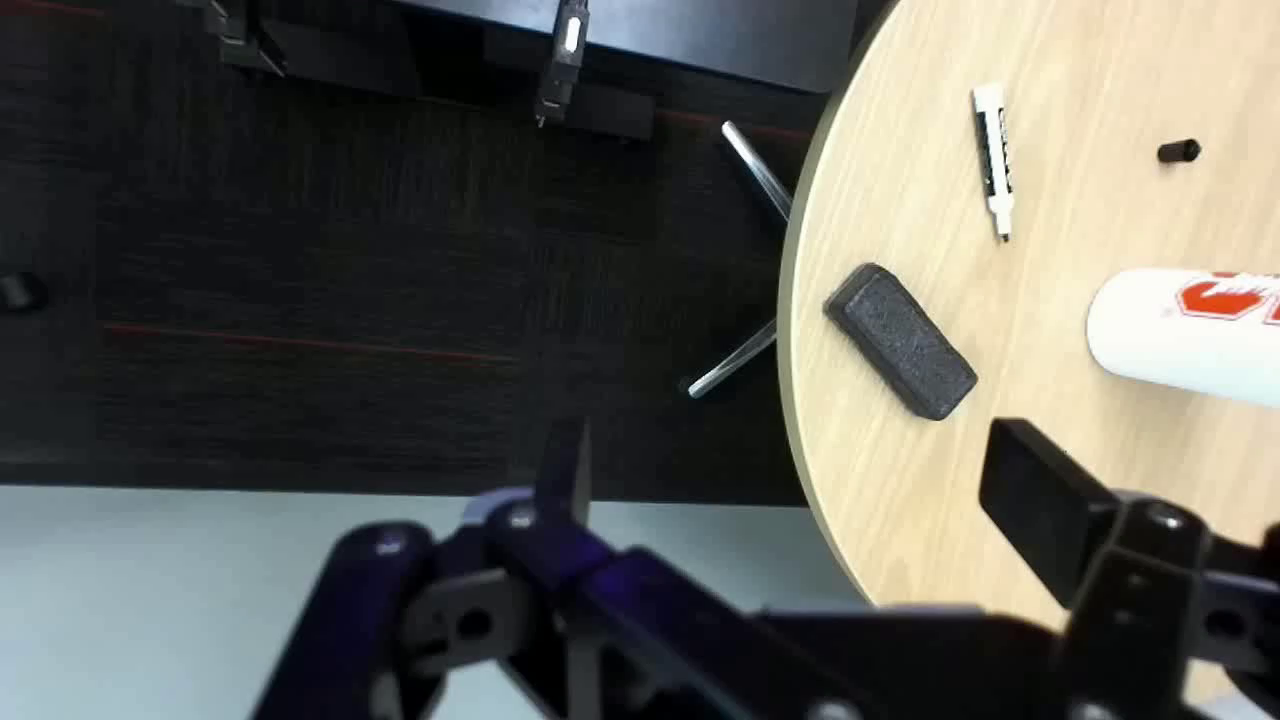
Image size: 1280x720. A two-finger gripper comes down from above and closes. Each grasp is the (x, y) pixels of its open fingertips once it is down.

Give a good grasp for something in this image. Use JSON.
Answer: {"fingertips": [[869, 400], [951, 322]]}

